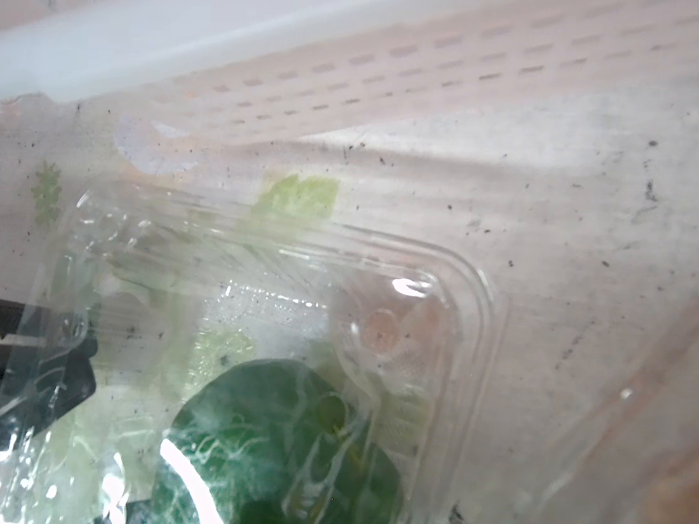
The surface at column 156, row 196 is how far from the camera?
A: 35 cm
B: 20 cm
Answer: B
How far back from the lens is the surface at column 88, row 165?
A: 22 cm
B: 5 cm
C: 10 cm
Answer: A
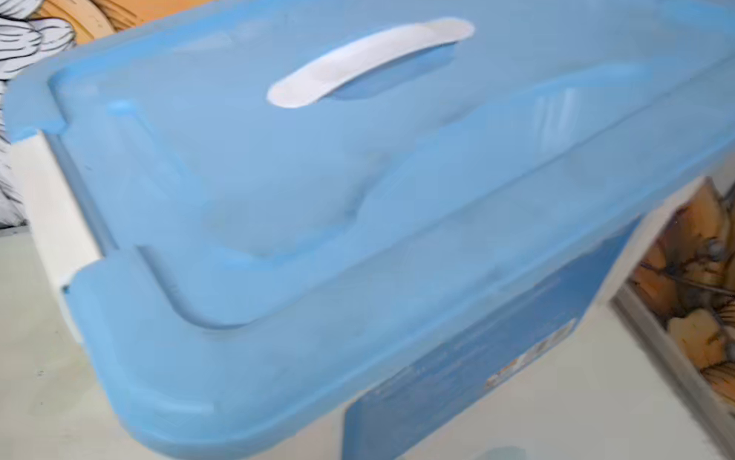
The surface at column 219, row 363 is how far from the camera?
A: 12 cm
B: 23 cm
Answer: A
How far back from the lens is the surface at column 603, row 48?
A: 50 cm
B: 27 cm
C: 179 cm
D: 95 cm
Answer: B
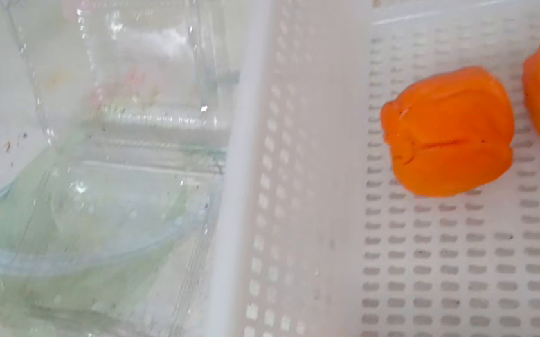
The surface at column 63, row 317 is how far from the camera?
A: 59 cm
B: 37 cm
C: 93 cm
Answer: B
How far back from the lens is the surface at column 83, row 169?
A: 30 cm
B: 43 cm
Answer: B
